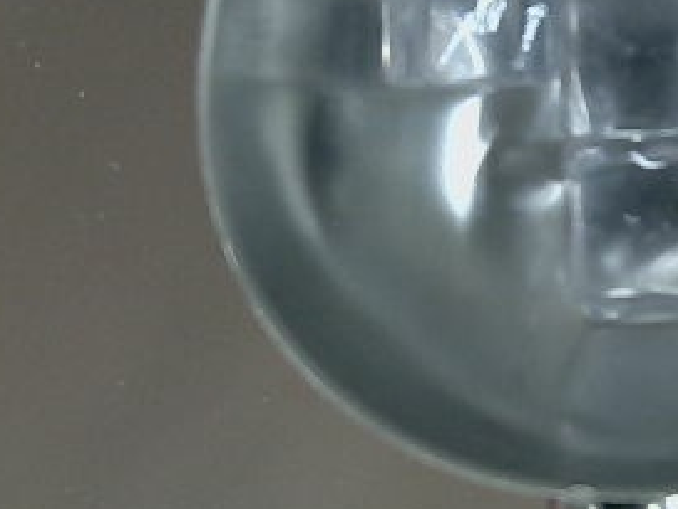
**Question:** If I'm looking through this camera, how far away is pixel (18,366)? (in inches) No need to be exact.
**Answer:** approx. 13 in

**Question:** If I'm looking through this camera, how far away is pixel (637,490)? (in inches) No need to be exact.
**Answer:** approx. 3 in

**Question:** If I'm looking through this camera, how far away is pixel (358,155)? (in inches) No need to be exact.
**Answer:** approx. 4 in

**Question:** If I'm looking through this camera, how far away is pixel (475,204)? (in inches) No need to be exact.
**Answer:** approx. 4 in

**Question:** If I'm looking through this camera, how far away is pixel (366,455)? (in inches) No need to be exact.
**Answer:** approx. 13 in

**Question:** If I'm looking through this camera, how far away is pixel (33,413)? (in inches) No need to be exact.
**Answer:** approx. 14 in

